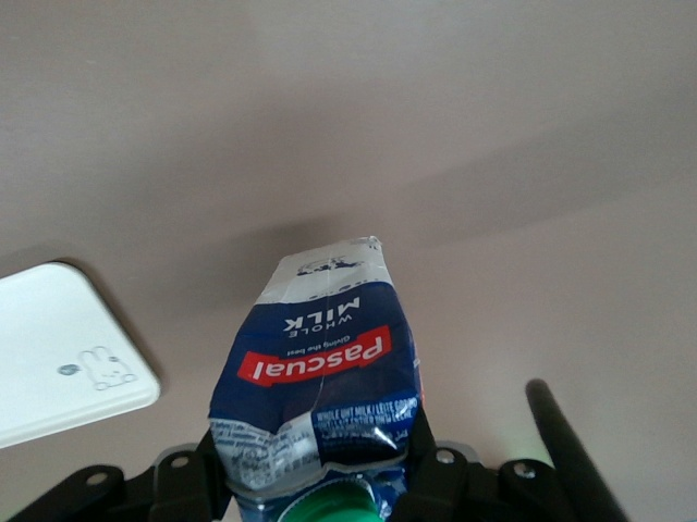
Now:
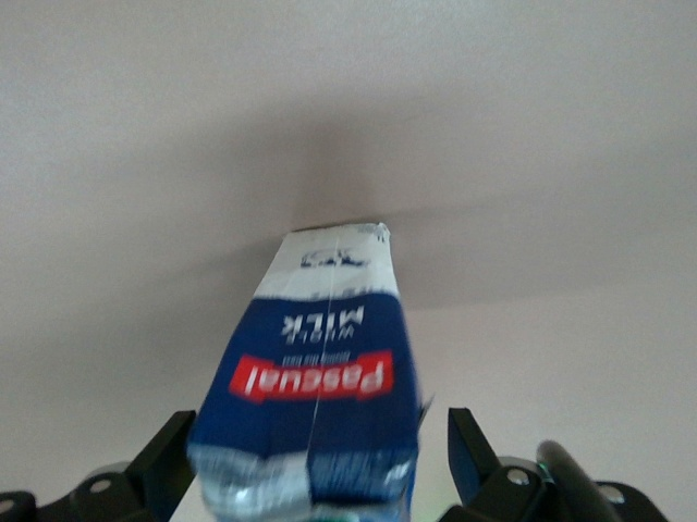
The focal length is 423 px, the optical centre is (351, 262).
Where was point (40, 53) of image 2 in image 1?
[316, 85]
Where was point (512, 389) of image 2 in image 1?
[598, 308]
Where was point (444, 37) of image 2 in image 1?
[578, 70]
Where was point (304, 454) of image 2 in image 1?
moved
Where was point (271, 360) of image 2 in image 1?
moved
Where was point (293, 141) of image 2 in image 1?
[473, 138]
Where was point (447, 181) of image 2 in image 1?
[569, 161]
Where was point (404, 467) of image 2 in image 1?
moved
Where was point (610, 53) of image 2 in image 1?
[679, 77]
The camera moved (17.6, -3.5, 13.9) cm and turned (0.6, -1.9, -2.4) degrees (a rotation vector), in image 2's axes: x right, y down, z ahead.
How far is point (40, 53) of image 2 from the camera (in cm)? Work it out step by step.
In image 1: (316, 85)
Lens distortion: small
With the camera's turn undone = (316, 85) rotated by (-0.6, 1.9, 2.4) degrees = (338, 90)
Disparity in x = 338 - 40 = 298 px
Pixels from centre = 338 - 351 = -13 px
Depth = (focal length × move right - pixels from centre × move ahead) / disparity = (423 × 17.6 - (-13) × 13.9) / 298 = (7444.8 - (-180.7)) / 298 = 7625.5 / 298 = 25.6 cm
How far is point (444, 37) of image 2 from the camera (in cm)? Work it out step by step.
In image 1: (578, 70)
Lens distortion: small
With the camera's turn undone = (578, 70) rotated by (-0.6, 1.9, 2.4) degrees = (603, 82)
Disparity in x = 603 - 444 = 159 px
Pixels from centre = 603 - 351 = 252 px
Depth = (focal length × move right - pixels from centre × move ahead) / disparity = (423 × 17.6 - 252 × 13.9) / 159 = (7444.8 - 3502.8) / 159 = 3942 / 159 = 24.8 cm
